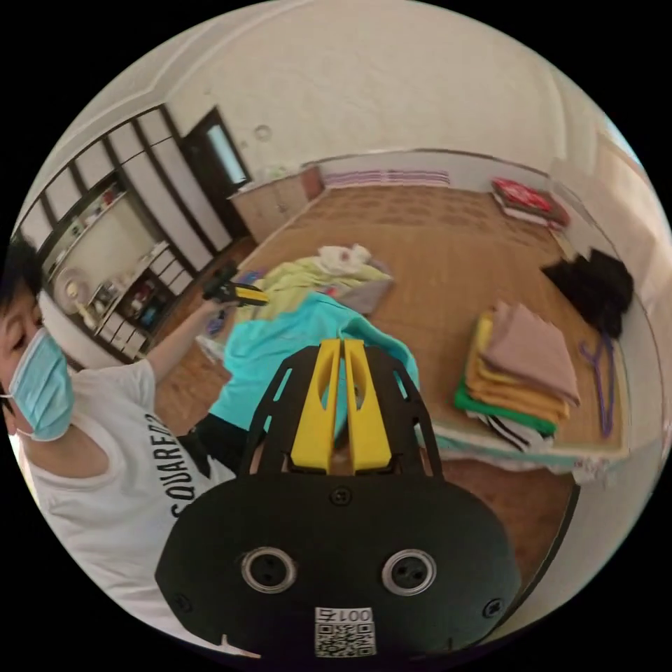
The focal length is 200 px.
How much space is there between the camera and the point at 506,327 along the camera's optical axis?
17.02 inches

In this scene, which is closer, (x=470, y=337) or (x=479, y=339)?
(x=479, y=339)

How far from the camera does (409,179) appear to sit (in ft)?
5.17

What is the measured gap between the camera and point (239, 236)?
3280 mm

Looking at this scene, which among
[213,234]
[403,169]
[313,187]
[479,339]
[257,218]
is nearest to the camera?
[479,339]

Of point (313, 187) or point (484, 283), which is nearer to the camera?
point (484, 283)

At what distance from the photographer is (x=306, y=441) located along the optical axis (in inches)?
2.53

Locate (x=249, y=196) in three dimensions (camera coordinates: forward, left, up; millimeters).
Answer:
(2011, 1159, 1898)

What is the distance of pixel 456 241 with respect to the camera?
3.091ft

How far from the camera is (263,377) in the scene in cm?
67.9

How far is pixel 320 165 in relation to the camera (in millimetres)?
1819

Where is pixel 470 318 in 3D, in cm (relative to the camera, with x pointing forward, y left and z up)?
(66.4, -52.3, 8.7)

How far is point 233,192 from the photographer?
2.51 metres

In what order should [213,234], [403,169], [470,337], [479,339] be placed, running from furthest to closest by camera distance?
1. [213,234]
2. [403,169]
3. [470,337]
4. [479,339]

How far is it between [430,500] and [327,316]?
712 mm

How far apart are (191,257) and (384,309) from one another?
358.5cm

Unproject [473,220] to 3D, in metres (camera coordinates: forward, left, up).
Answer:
(1.045, -0.975, 0.860)

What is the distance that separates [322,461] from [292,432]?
0.051 ft

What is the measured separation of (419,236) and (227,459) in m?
1.42

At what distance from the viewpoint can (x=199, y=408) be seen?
1.46 meters

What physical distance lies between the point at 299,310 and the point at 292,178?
192.7 cm

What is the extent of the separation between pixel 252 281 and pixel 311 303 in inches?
21.62

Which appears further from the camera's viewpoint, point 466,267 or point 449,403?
point 466,267
